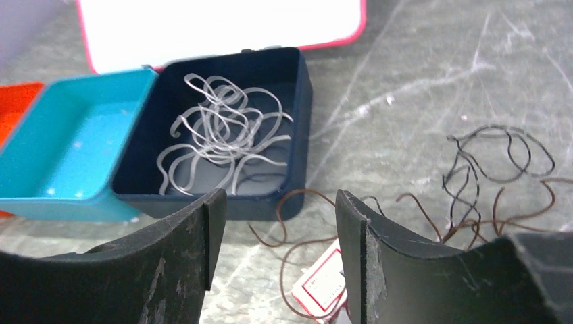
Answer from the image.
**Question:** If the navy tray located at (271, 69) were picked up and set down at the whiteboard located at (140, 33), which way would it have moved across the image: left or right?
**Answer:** left

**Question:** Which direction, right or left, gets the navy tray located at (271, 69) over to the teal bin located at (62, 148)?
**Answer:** left

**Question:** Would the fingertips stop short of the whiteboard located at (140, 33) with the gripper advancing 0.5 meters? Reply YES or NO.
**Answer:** NO

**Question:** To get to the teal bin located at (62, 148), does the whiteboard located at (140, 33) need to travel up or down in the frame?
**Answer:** down

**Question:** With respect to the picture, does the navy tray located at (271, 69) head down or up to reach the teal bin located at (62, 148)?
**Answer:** down

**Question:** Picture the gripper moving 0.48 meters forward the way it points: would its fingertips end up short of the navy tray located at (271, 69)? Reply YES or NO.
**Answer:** NO

